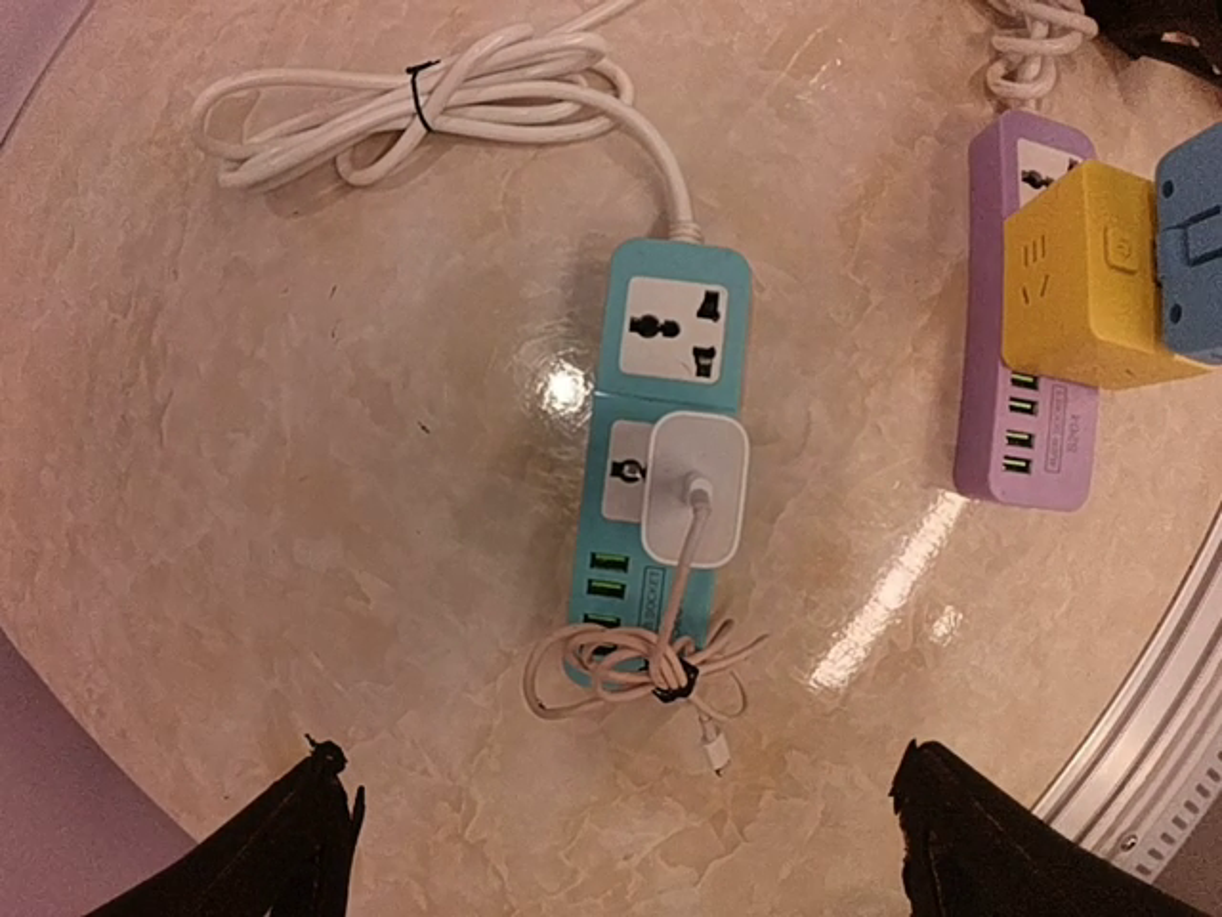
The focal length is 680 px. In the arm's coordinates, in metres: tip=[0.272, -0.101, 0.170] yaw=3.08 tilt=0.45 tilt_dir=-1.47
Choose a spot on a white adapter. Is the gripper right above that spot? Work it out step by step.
White adapter: at (701, 449)
Going straight down, the gripper lands at: (641, 652)
Error right in the picture ≈ 0.017 m
Error up in the picture ≈ 0.052 m
Picture right, in the arm's axes = (cos(yaw), sin(yaw)) = (cos(3.08), sin(3.08)) = (-0.998, 0.062)
Picture up, in the arm's axes = (-sin(yaw), cos(yaw)) = (-0.062, -0.998)
Move = error right * picture right + error up * picture up = 0.017 * (-0.998, 0.062) + 0.052 * (-0.062, -0.998) = (-0.020, -0.051) m
Target = tip + move = (0.272, -0.101) + (-0.020, -0.051) = (0.252, -0.152) m
Distance to move = sqrt((-0.020)^2 + (-0.051)^2) = 0.055 m
Lined up (within 0.02 m)? 0.055 >= 0.02, so no
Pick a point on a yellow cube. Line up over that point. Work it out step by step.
Yellow cube: at (1083, 316)
Going straight down, the gripper lands at: (641, 652)
Error right in the picture ≈ 0.132 m
Error up in the picture ≈ 0.088 m
Picture right, in the arm's axes = (cos(yaw), sin(yaw)) = (cos(3.08), sin(3.08)) = (-0.998, 0.062)
Picture up, in the arm's axes = (-sin(yaw), cos(yaw)) = (-0.062, -0.998)
Move = error right * picture right + error up * picture up = 0.132 * (-0.998, 0.062) + 0.088 * (-0.062, -0.998) = (-0.137, -0.080) m
Target = tip + move = (0.272, -0.101) + (-0.137, -0.080) = (0.135, -0.181) m
Distance to move = sqrt((-0.137)^2 + (-0.080)^2) = 0.159 m
Lined up before the move (within 0.02 m)? 0.159 >= 0.02, so no
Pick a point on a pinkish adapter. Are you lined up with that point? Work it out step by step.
Pinkish adapter: at (1024, 453)
Going straight down, the gripper lands at: (641, 652)
Error right in the picture ≈ 0.141 m
Error up in the picture ≈ 0.048 m
Picture right, in the arm's axes = (cos(yaw), sin(yaw)) = (cos(3.08), sin(3.08)) = (-0.998, 0.062)
Picture up, in the arm's axes = (-sin(yaw), cos(yaw)) = (-0.062, -0.998)
Move = error right * picture right + error up * picture up = 0.141 * (-0.998, 0.062) + 0.048 * (-0.062, -0.998) = (-0.144, -0.039) m
Target = tip + move = (0.272, -0.101) + (-0.144, -0.039) = (0.128, -0.140) m
Distance to move = sqrt((-0.144)^2 + (-0.039)^2) = 0.149 m
Lined up (within 0.02 m)? 0.149 >= 0.02, so no
